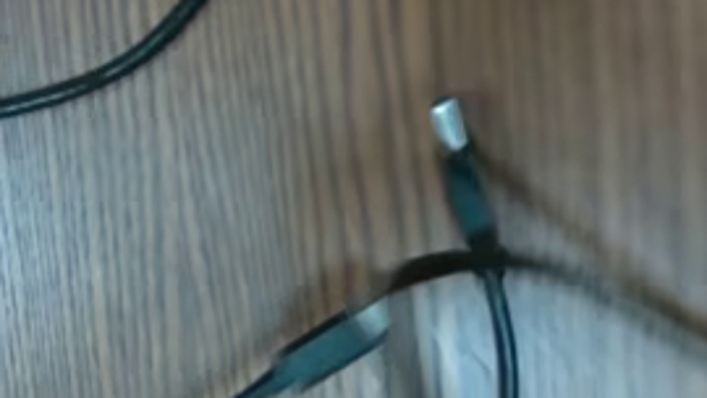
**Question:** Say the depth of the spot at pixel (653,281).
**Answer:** 22.8 centimetres from the camera.

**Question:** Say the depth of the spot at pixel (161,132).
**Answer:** 22.9 centimetres from the camera.

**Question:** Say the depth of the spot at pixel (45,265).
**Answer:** 23.4 centimetres from the camera.

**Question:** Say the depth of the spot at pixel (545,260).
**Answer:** 22.8 centimetres from the camera.

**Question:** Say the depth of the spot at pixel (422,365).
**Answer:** 23.3 centimetres from the camera.

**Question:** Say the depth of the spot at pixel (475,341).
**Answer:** 23.1 centimetres from the camera.

